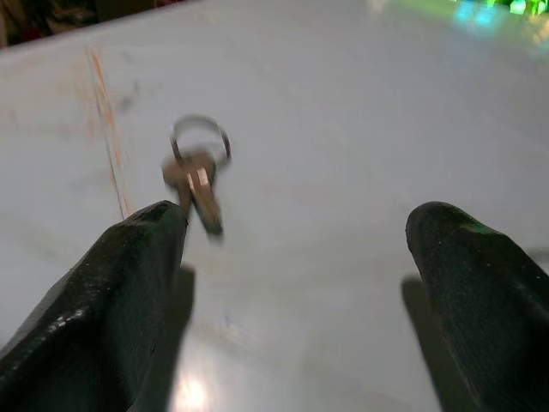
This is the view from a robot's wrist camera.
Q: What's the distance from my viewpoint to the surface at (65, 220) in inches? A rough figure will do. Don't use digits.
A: five inches
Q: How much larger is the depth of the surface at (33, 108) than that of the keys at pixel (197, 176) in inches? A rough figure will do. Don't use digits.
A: two inches
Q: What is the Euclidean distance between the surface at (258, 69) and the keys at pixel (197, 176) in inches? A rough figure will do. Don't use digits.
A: six inches
